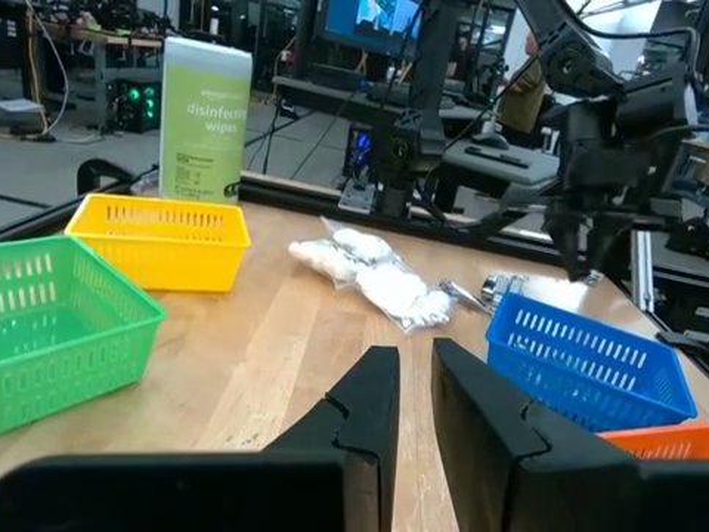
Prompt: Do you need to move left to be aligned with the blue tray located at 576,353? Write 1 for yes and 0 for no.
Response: 0

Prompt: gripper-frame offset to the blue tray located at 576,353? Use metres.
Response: Right: 0.183 m, down: 0.170 m, forward: 0.298 m.

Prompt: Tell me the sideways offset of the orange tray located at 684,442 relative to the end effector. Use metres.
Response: Right: 0.200 m.

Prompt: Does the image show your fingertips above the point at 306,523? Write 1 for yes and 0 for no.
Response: 1.

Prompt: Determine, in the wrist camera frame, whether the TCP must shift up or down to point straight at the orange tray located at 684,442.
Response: Down.

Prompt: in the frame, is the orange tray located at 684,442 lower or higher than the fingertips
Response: Lower.

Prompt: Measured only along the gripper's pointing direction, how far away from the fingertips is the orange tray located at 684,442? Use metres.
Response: 0.163 m.

